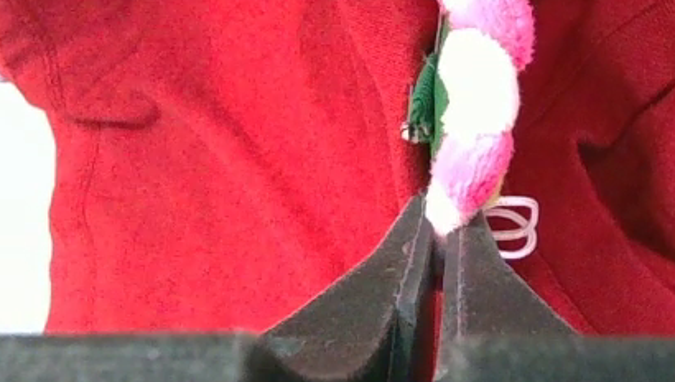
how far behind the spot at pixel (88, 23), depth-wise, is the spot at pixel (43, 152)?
~7.1 centimetres
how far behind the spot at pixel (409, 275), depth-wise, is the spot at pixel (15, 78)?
~27.0 centimetres
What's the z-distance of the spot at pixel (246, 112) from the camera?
~29.4 centimetres
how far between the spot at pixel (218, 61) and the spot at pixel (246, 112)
~3.2 centimetres
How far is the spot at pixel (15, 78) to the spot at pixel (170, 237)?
~11.9 centimetres
